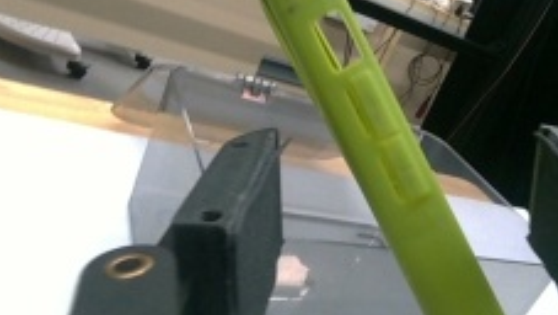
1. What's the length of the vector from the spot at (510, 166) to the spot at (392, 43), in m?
~0.54m.
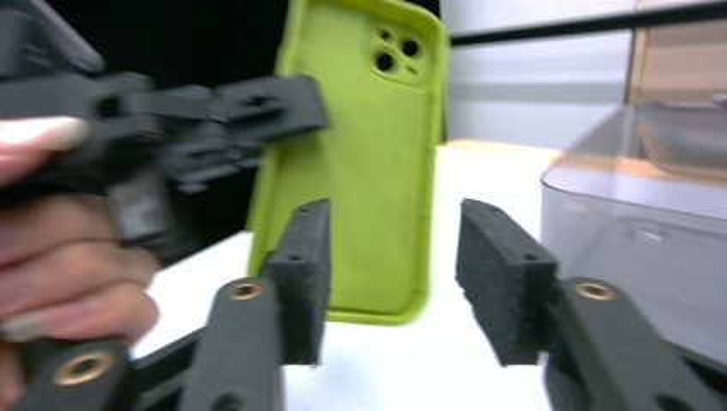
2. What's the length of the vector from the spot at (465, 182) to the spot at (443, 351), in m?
~0.25m.
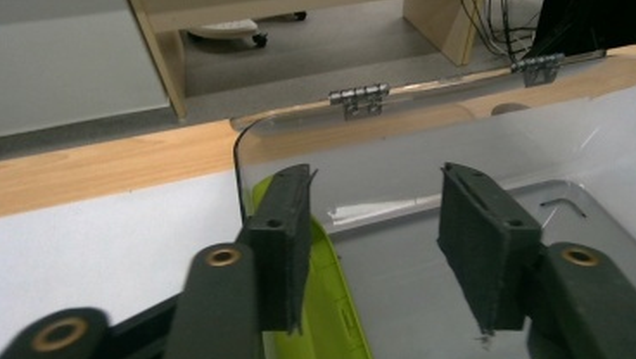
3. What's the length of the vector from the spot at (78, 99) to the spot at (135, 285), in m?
~1.30m.
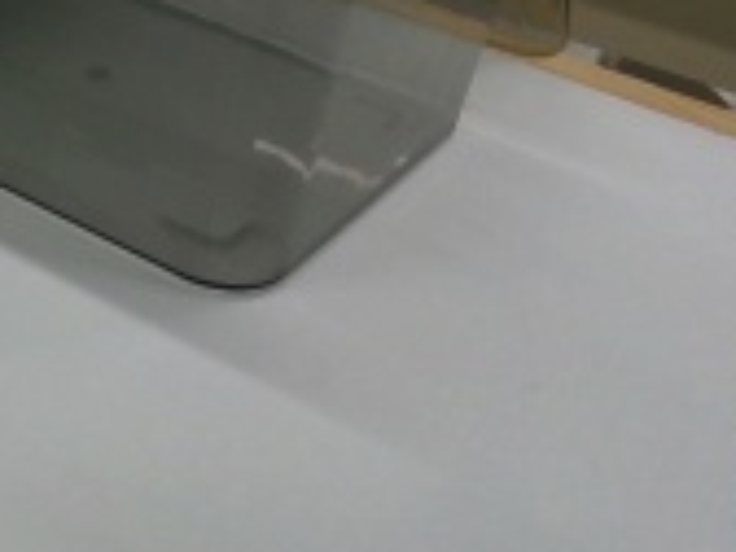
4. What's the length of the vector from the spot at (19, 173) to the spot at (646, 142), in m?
~0.25m.
